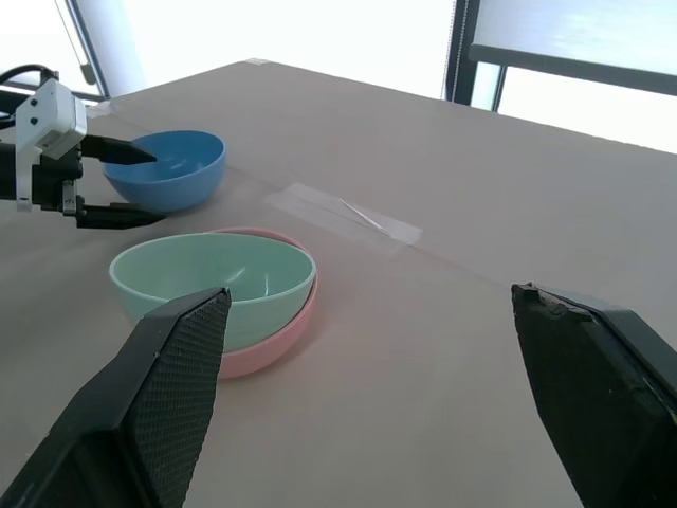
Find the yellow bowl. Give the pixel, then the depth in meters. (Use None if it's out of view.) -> None
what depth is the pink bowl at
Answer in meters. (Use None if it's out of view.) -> 0.271 metres
